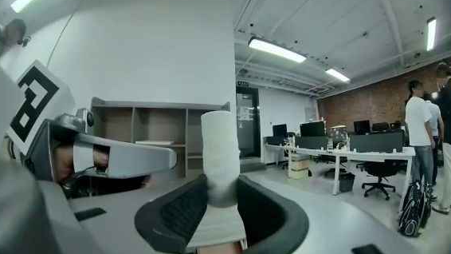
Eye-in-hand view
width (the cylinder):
3.2 cm
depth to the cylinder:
10.3 cm
